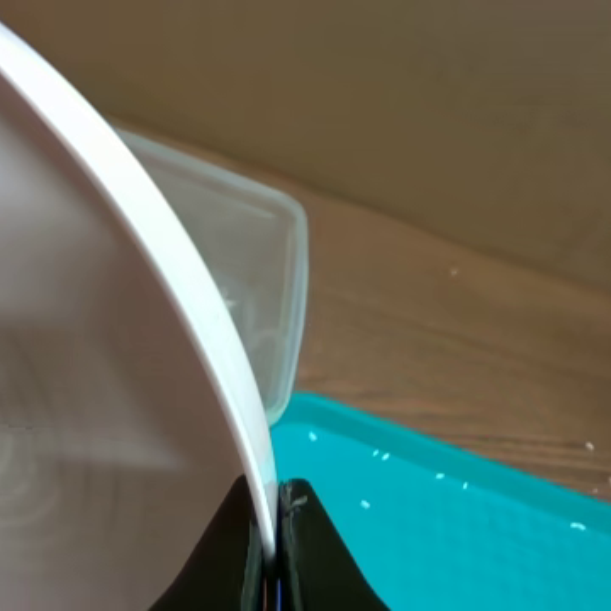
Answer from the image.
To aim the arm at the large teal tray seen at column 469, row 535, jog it 5 inches right and 9 inches down.
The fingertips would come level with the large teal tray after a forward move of 7 inches.
